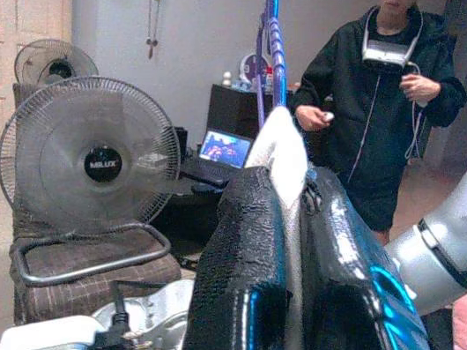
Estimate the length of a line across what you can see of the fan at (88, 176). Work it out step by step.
True span ≈ 44.2 cm
Edges: (88, 77), (88, 233)
Apparent span = 233 − 77 = 156 px
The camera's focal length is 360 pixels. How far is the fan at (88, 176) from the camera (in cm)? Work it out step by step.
Depth = focal length × true span ÷ apparent span = 360 × 44.2 ÷ 156 = 102.0 cm
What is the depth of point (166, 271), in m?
1.09
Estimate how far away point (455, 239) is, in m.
0.27
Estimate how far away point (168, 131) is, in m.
1.09
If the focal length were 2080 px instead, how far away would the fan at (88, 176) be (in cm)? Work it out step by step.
Depth = focal length × true span ÷ apparent span = 2080 × 44.2 ÷ 156 = 589.3 cm
